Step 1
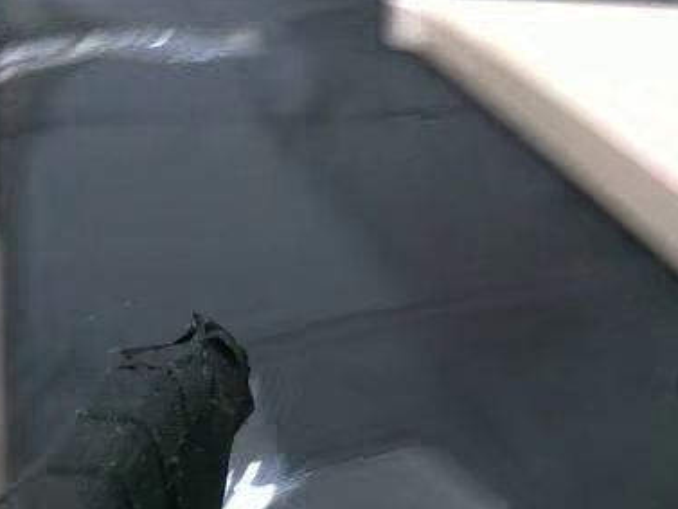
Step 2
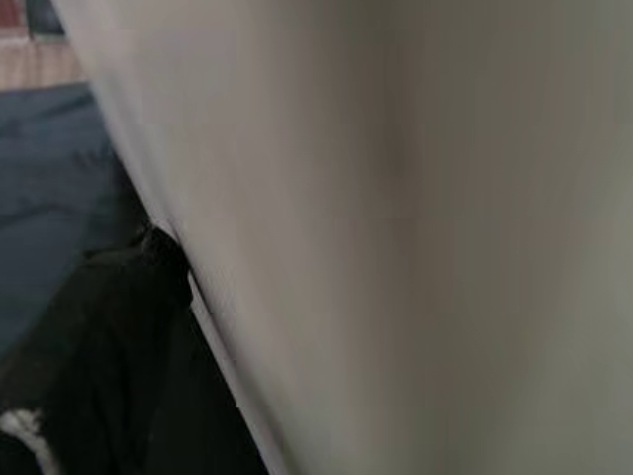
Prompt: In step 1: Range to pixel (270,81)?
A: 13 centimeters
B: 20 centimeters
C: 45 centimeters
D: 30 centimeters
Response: C: 45 centimeters

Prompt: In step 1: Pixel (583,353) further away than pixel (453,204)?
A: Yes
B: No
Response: B: No

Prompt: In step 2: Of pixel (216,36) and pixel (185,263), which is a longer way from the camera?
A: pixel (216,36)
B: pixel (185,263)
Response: B: pixel (185,263)

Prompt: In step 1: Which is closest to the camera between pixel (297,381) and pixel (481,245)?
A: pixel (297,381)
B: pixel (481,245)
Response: A: pixel (297,381)

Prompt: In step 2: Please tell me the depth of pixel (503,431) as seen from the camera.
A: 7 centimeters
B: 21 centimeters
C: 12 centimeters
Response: A: 7 centimeters

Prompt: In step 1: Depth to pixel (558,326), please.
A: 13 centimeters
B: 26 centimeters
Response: B: 26 centimeters

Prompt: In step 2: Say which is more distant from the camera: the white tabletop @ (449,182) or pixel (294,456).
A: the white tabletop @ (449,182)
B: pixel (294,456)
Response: B: pixel (294,456)

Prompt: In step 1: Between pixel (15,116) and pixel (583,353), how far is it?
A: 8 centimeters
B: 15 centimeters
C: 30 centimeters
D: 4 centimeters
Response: C: 30 centimeters

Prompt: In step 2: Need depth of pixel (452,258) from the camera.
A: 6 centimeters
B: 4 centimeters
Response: A: 6 centimeters

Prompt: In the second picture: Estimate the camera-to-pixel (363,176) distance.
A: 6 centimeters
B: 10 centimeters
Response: A: 6 centimeters

